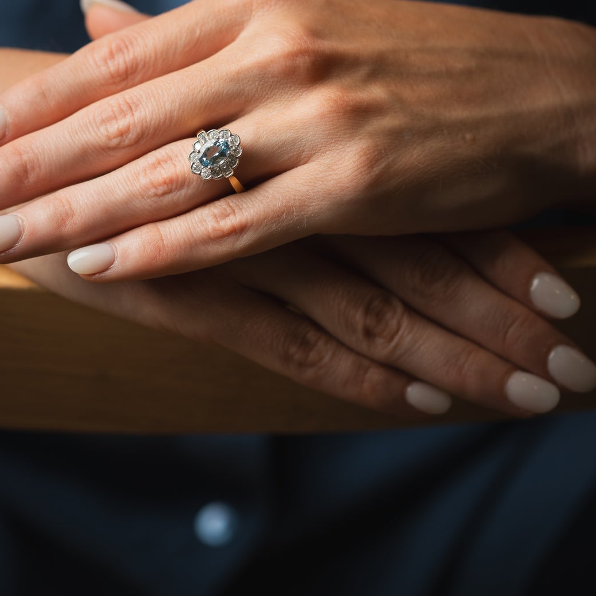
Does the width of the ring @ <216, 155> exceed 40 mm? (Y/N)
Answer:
N
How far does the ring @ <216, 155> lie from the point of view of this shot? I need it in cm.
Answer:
24.9 cm
